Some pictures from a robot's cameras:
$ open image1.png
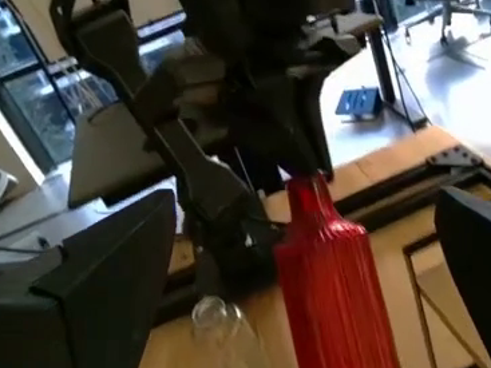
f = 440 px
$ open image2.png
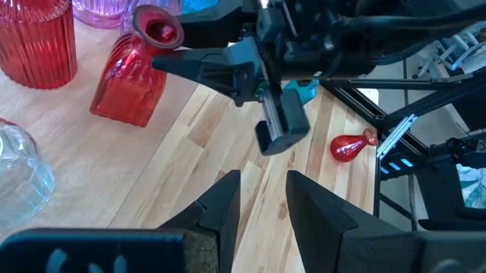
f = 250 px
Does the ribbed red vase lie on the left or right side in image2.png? left
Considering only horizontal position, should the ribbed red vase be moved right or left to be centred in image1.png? left
